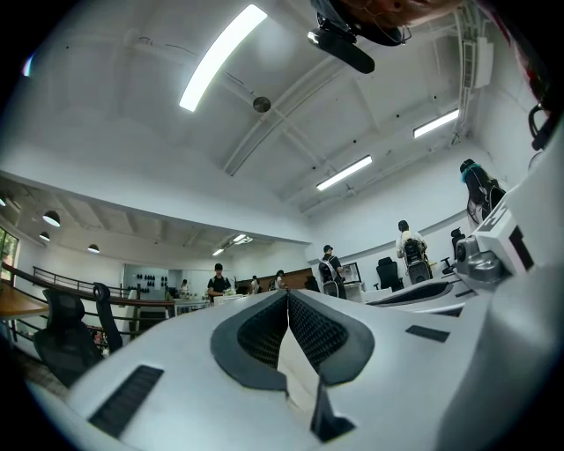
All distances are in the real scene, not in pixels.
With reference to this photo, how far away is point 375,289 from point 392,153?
3.263m

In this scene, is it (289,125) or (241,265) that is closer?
(289,125)

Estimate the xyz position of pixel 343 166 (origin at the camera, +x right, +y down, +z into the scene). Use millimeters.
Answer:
(1380, -1329, 2721)

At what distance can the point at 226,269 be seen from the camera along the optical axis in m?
5.200

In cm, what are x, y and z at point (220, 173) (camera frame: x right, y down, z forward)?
(-120.6, -102.1, 235.7)

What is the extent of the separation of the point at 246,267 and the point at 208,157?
4.454m

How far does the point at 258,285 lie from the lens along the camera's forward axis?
465.8 centimetres

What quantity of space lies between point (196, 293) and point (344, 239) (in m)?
5.567

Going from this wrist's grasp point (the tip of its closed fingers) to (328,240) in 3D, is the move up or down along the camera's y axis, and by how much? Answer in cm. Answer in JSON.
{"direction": "down", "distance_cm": 40.2}

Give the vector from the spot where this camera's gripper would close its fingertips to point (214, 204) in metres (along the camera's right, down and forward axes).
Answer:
(-1.146, -0.396, 1.958)

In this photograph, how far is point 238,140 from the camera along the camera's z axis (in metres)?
2.020

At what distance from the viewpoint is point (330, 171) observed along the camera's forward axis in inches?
108.96

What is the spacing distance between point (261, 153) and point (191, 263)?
4857 mm

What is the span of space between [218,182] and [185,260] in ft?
13.721

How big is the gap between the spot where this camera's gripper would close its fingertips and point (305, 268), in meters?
4.314

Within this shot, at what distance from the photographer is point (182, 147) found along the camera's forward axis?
185.4cm

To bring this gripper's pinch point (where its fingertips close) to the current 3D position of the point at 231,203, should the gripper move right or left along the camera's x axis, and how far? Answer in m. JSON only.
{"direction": "left", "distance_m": 0.954}

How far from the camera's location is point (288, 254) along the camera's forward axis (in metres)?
4.695

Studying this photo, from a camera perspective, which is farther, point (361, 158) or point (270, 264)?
point (270, 264)

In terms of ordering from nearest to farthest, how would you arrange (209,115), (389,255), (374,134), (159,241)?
1. (209,115)
2. (374,134)
3. (389,255)
4. (159,241)

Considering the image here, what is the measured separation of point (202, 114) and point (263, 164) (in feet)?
4.756

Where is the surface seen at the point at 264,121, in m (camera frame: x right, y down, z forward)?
(-0.278, -1.642, 1.763)

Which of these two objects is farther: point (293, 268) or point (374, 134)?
point (293, 268)

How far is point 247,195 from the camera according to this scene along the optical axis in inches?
105.96

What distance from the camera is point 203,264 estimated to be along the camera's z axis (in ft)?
15.874

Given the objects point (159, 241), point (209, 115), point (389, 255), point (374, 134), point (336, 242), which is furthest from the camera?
point (159, 241)

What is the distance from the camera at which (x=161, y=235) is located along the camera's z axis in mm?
4074
